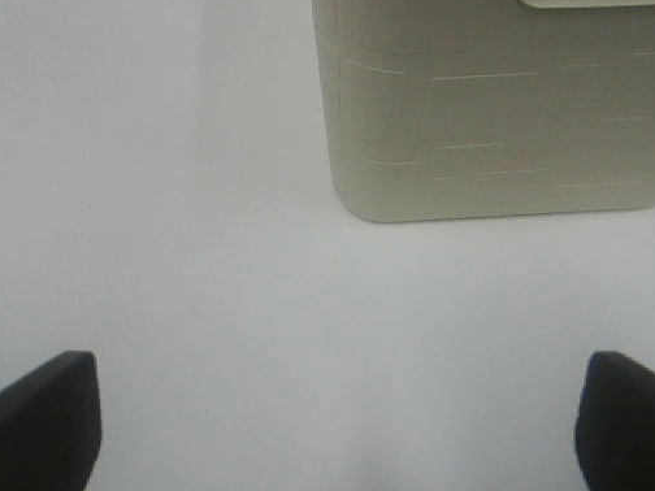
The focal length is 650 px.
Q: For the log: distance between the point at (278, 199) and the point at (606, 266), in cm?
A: 19.9
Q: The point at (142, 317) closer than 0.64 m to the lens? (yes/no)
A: Yes.
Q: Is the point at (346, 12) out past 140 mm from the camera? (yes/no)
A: Yes.
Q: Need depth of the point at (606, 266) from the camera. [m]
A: 0.377
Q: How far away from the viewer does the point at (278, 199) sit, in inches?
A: 16.0
